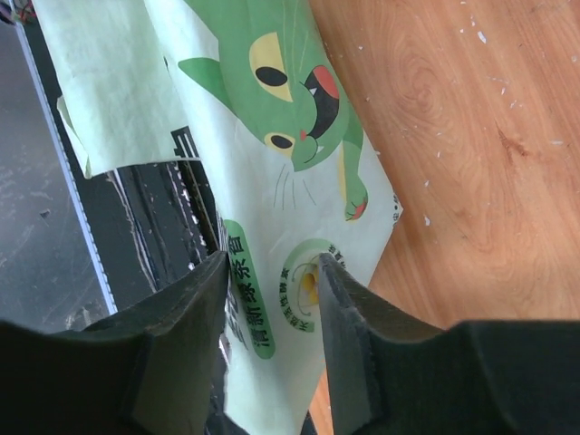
the surface at (357, 109) behind the surface at (178, 144) (depth): 0.092 metres
the surface at (369, 212)/the surface at (256, 394) farther from lens: The surface at (369, 212)
camera-to-surface at (553, 58) distance: 0.217 metres
camera range to the surface at (247, 406): 0.154 metres
the surface at (130, 72) distance to camera: 0.154 metres
measured distance the surface at (130, 72) to the surface at (553, 58): 0.245 metres
